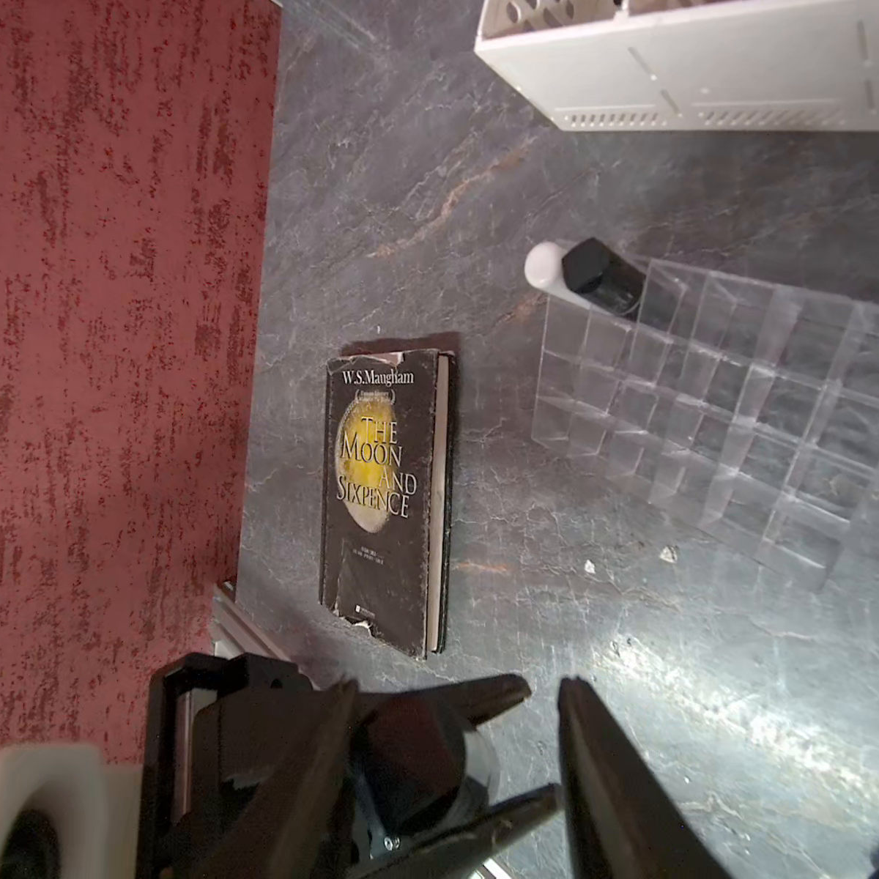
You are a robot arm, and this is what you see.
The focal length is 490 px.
the dark Maugham book at (390, 395) horizontal side vs hand - left
end effector approach offset of the dark Maugham book at (390, 395) - 30 cm
sideways alignment to the organizer at (741, 404) - 14 cm to the right
fingertip plane to the organizer at (741, 404) - 16 cm
